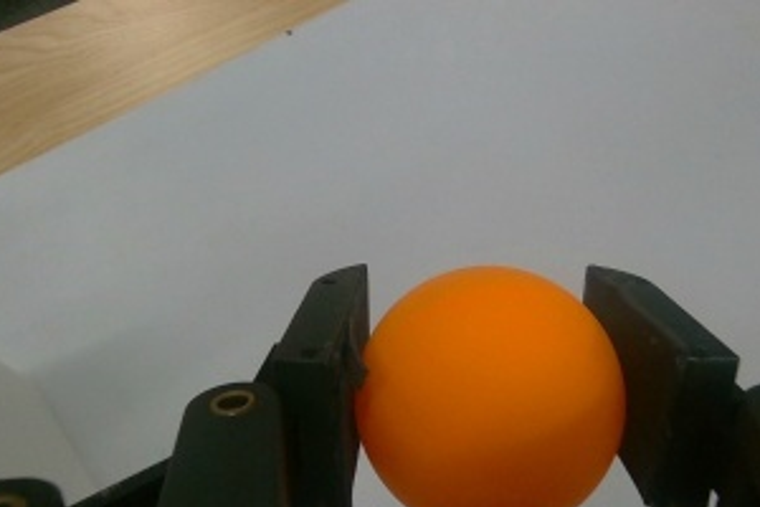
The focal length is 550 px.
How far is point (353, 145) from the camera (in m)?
0.286
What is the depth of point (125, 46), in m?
0.313
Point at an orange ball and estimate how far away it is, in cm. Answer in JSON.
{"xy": [492, 394], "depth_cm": 7.9}
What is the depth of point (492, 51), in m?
0.319
